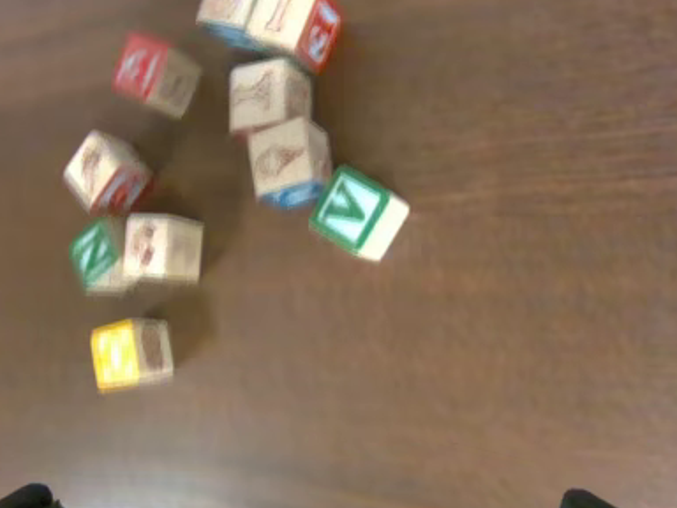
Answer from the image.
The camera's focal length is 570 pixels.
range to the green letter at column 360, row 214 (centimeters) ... 25.1
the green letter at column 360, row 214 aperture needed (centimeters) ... 3.9
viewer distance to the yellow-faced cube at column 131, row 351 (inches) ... 12.0
